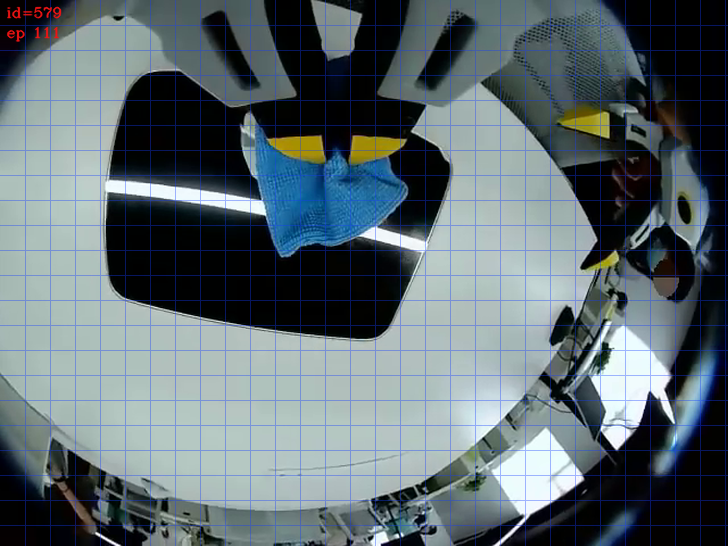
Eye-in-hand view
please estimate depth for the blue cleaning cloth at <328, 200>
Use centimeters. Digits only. 11.3
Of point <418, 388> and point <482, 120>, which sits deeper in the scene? point <418, 388>
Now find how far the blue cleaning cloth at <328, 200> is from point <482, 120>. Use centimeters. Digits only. 15.1
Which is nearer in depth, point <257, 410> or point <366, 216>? point <366, 216>
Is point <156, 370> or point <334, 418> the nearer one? point <156, 370>
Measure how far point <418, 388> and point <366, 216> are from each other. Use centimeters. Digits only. 24.2
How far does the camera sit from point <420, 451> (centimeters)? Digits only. 40.7
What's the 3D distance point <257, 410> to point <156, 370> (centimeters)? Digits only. 11.5
